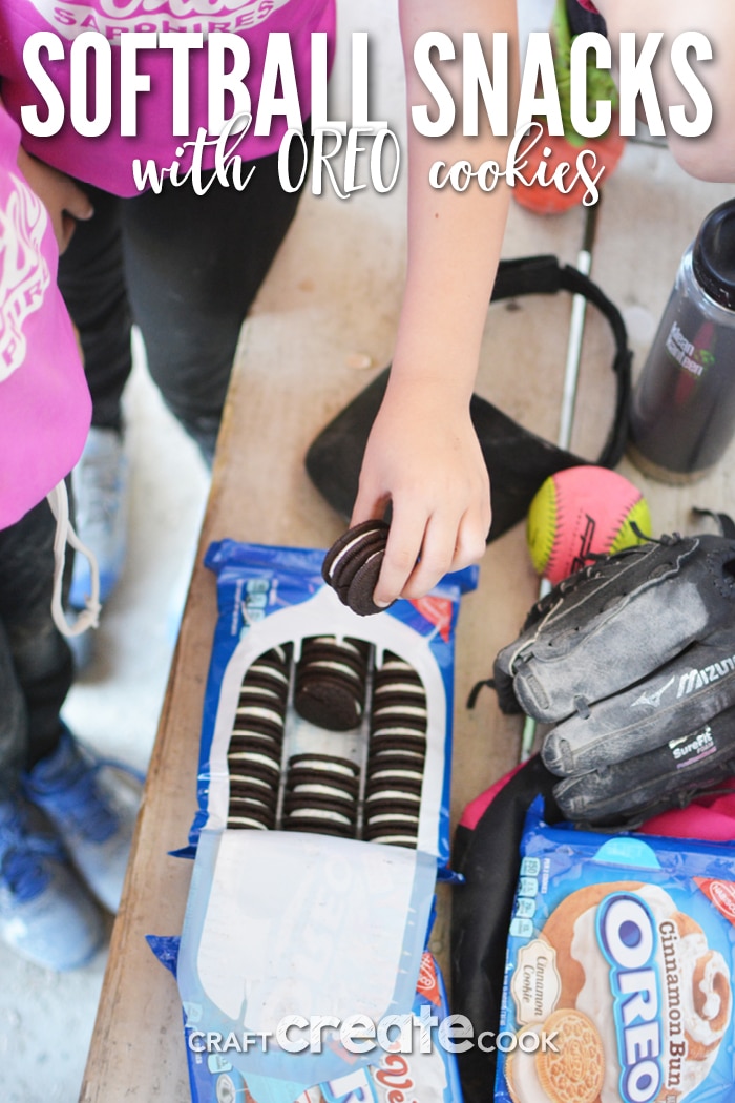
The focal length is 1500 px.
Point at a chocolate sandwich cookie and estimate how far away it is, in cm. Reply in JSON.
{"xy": [357, 565], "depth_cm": 74.4}
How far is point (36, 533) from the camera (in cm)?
86.2
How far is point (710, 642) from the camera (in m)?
0.823
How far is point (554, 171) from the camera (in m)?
1.043
